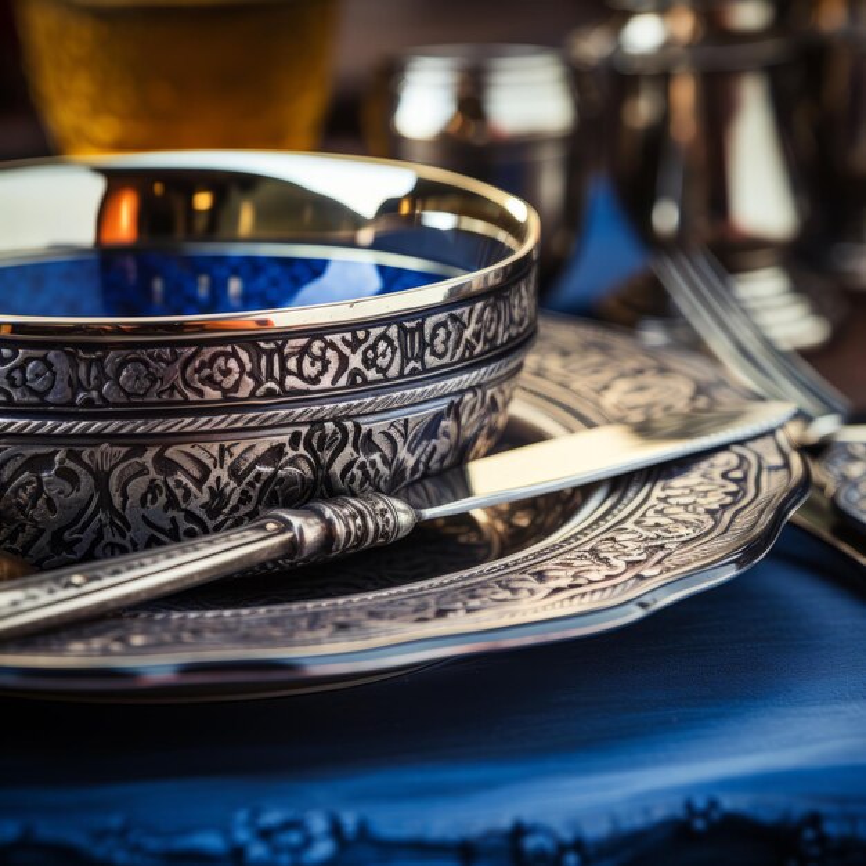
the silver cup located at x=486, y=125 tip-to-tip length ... 8 centimetres
